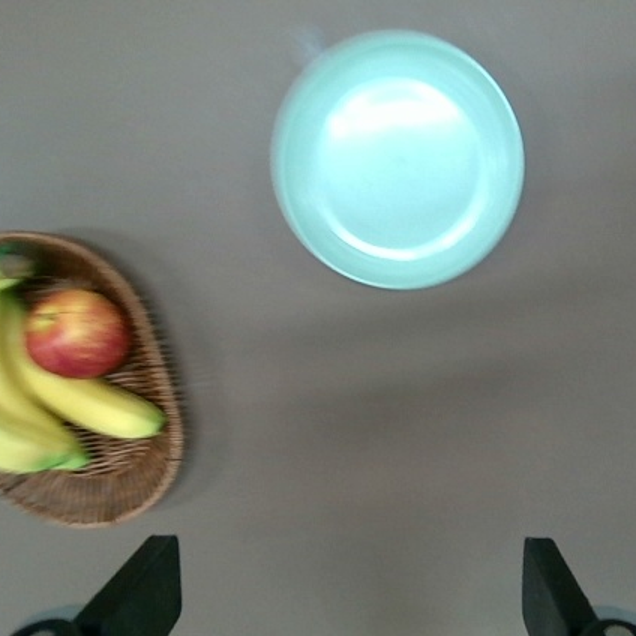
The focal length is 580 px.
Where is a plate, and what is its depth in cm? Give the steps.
Pixel: (299, 189)
Endpoints: (282, 102), (512, 217)
Span in pixels = √((512 - 282)² + (217 - 102)²) = 257 px
Real span ≈ 20.4 cm
Depth = focal length · real span / span in pixels = 580 · 20.4 / 257 = 46.0 cm
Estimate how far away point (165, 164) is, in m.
0.493
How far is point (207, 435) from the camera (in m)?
0.554
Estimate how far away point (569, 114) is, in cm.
47.8
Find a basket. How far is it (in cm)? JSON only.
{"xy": [153, 444], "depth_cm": 53.9}
